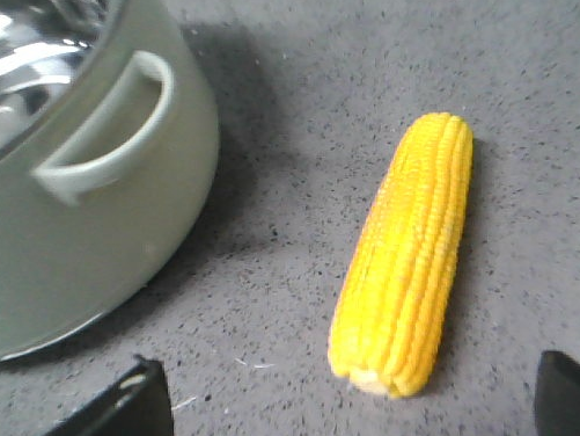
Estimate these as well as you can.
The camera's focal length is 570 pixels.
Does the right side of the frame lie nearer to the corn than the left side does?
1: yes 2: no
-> 1
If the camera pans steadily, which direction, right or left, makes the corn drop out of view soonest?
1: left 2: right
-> 1
